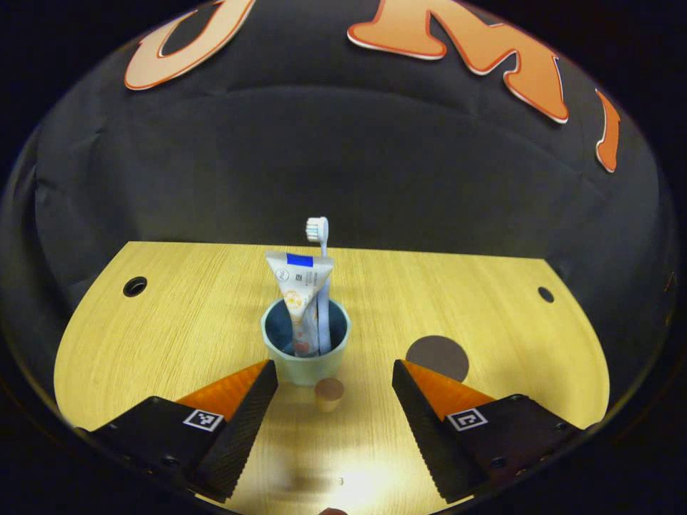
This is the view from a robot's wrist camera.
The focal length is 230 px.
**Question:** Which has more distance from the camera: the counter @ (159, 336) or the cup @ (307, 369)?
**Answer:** the counter

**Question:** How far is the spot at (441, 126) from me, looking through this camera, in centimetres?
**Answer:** approximately 25.6cm

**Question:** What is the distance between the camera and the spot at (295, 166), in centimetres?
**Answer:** approximately 31.0cm

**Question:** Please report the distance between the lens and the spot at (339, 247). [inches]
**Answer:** approximately 17.8in

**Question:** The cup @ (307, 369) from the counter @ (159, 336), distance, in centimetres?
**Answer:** approximately 25.2cm

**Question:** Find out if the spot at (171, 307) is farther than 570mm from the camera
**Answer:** no

